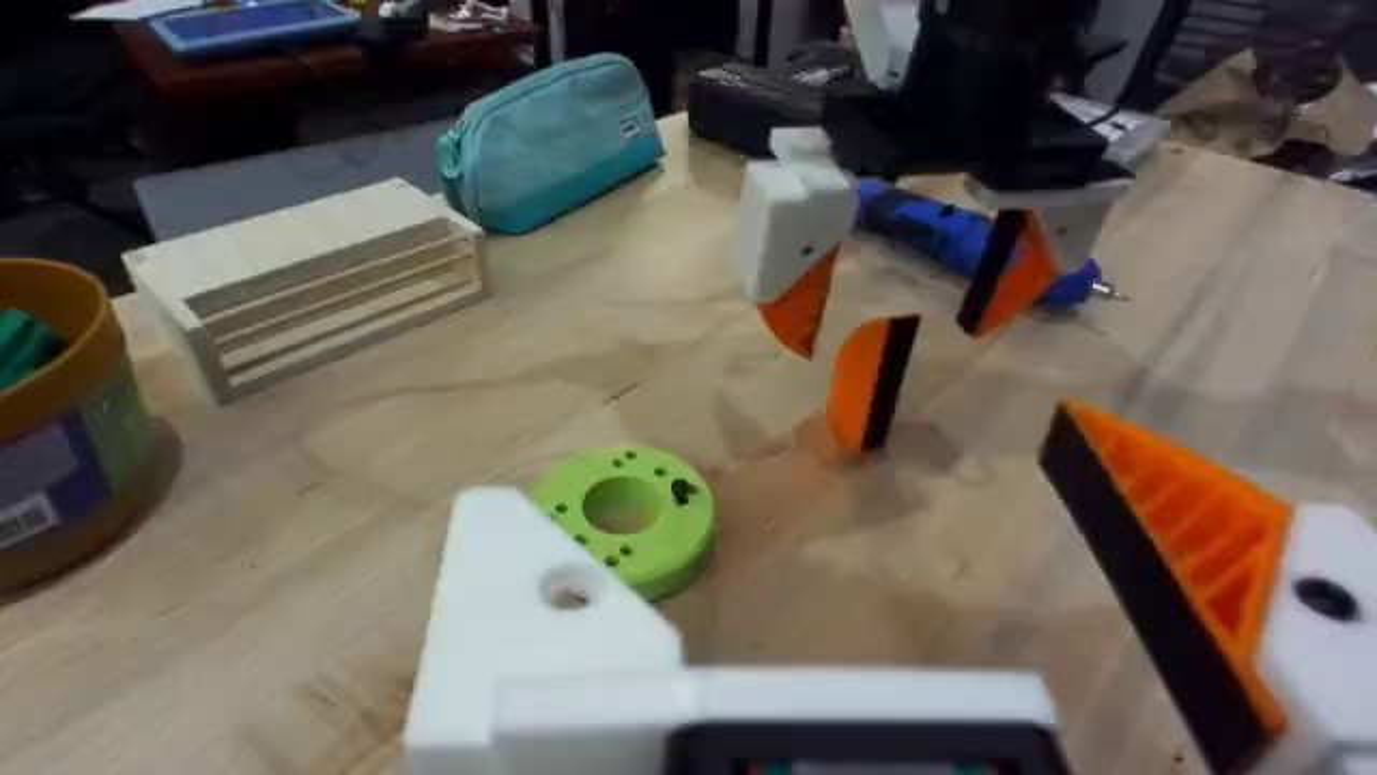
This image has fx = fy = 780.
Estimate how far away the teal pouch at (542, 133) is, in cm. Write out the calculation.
Real span ≈ 10.6 cm
Edges: (516, 80), (578, 205)
Apparent span = √((578 − 516)² + (205 − 80)²) = 140 px
Distance from the camera = focal length × real span ÷ apparent span = 780 × 10.6 ÷ 140 = 59.1 cm
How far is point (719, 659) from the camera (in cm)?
32.9
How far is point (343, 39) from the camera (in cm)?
136.2
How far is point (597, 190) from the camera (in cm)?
67.5
